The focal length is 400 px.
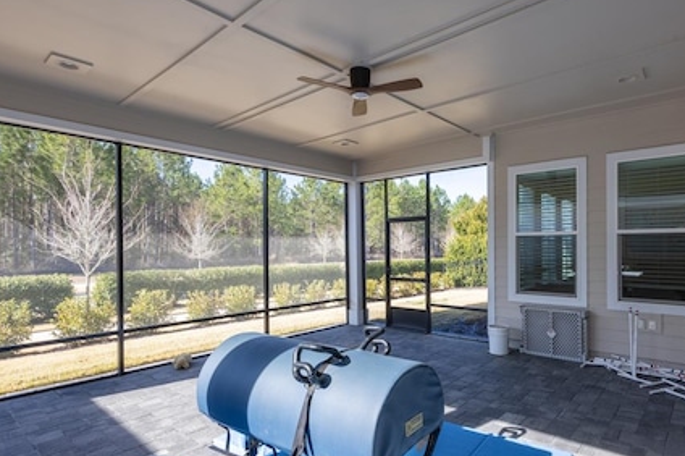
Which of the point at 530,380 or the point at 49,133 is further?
the point at 49,133

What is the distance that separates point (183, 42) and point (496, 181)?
13.4 ft

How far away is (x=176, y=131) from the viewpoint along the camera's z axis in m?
5.43

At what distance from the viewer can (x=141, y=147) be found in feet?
17.5

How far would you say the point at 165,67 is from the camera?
12.8 feet

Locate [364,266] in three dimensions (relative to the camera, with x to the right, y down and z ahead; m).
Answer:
(0.48, 0.73, 7.49)

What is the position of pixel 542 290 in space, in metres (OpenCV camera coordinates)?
(2.71, 0.85, 5.00)

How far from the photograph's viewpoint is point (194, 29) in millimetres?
3208

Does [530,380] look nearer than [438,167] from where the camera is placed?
Yes

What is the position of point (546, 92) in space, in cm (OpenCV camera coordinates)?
(218, -142, 400)

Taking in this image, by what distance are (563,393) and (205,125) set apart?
209 inches

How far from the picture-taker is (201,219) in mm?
5834

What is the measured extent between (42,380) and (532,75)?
5958mm

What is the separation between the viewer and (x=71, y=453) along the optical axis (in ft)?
10.3

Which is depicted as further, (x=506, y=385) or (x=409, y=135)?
(x=409, y=135)

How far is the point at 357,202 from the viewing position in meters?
7.46

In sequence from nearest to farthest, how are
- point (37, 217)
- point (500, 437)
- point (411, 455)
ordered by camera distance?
point (411, 455)
point (500, 437)
point (37, 217)

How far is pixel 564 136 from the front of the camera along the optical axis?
4.81 m

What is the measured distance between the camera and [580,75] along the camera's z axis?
3544 millimetres

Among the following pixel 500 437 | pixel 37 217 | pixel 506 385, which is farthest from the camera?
pixel 37 217

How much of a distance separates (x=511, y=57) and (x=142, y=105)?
4.02 m

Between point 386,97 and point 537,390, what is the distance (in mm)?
3398

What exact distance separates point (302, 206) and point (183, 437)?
14.2ft
